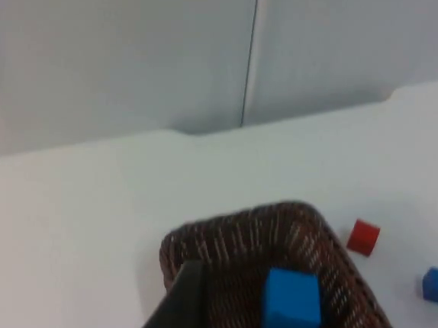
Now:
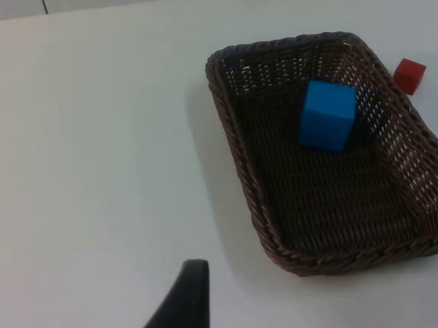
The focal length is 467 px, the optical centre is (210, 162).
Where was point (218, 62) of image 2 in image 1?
[173, 248]
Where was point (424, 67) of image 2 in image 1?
[378, 230]
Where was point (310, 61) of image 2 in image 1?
[266, 230]
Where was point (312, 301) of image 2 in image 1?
out of view
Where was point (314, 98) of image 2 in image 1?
[277, 294]
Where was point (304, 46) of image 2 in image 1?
[260, 219]
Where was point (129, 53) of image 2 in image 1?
[71, 211]
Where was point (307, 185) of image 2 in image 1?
out of view
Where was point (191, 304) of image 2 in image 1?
on the gripper
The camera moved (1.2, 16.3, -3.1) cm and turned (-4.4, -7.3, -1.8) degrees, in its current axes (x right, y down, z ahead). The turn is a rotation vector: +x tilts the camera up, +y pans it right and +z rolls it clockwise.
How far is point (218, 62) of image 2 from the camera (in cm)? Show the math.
In image 1: (173, 248)
Lens distortion: small
Without the rotation = (173, 248) rotated by (4.4, 7.3, 1.8) degrees = (231, 211)
Parallax in y = 211 - 62 = 149 px
Pixels from centre = 211 - 162 = 49 px
Depth = (focal length · move down - pixels from centre · move ahead) / parallax = (467 · 16.3 - 49 · (-3.1)) / 149 = (7612.1 - (-151.9)) / 149 = 7764 / 149 = 52.1 cm
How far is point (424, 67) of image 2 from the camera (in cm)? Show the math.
In image 1: (378, 230)
Lens distortion: small
Without the rotation = (378, 230) rotated by (4.4, 7.3, 1.8) degrees = (445, 203)
Parallax in y = 203 - 67 = 136 px
Pixels from centre = 203 - 162 = 41 px
Depth = (focal length · move down - pixels from centre · move ahead) / parallax = (467 · 16.3 - 41 · (-3.1)) / 136 = (7612.1 - (-127.1)) / 136 = 7739.2 / 136 = 56.9 cm
